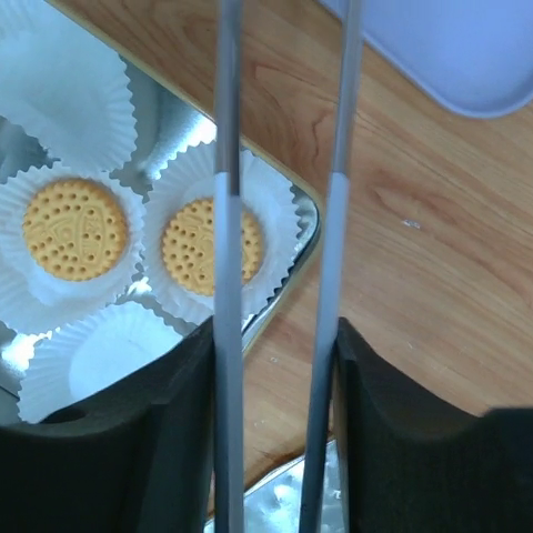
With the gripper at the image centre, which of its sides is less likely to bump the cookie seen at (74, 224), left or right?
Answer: right
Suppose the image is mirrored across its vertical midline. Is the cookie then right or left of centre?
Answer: right
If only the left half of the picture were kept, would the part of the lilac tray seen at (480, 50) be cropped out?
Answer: yes
